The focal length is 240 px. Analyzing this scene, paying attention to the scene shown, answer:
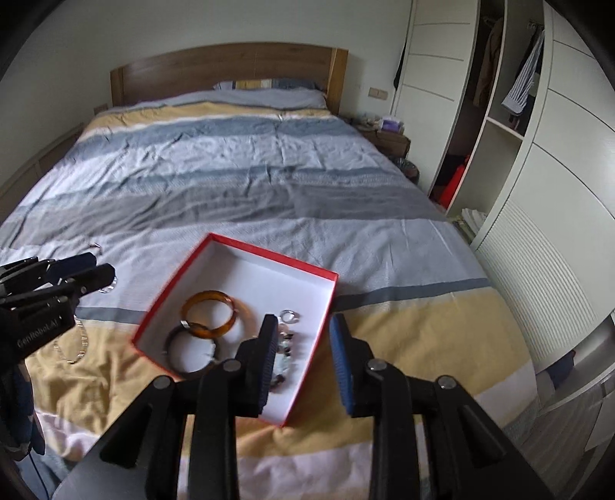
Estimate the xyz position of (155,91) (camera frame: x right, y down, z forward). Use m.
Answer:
(-1.119, -1.263, 1.174)

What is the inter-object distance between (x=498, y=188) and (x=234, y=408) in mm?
1848

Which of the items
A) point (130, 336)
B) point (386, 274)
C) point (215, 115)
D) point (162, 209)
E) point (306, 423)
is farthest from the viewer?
point (215, 115)

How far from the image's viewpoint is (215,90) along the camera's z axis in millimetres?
1273

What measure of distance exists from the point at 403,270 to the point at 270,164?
18.58 inches

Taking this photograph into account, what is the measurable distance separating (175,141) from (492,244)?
1522 mm

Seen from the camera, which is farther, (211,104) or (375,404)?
(211,104)

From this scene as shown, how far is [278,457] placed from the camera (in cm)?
18.2

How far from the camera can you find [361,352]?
8.9 cm

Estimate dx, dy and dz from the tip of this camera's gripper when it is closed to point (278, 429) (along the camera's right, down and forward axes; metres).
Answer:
(-0.029, 0.148, 0.078)

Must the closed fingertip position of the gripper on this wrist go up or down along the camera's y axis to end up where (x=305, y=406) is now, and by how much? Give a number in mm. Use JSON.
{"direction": "down", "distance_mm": 125}

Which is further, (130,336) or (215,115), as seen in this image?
(215,115)

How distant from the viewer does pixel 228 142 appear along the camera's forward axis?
2.455 feet

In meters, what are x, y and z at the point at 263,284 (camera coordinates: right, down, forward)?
(-0.059, 0.036, 0.338)

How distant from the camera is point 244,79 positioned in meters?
1.295

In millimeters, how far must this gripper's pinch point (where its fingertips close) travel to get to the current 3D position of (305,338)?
171

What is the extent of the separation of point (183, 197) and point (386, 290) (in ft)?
1.525

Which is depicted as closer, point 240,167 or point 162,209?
point 162,209

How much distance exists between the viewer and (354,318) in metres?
0.305

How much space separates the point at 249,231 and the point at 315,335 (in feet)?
0.710

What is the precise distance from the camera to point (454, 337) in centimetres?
29.3

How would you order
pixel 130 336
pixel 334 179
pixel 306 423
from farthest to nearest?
pixel 334 179
pixel 130 336
pixel 306 423

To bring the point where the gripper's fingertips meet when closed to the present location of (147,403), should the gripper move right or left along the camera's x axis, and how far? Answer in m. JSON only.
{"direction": "left", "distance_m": 0.051}

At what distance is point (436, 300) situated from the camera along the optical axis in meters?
0.338

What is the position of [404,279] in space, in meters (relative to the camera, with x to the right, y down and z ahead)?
(0.163, 0.033, 0.361)

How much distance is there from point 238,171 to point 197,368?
1.643 ft

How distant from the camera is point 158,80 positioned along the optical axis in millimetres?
1121
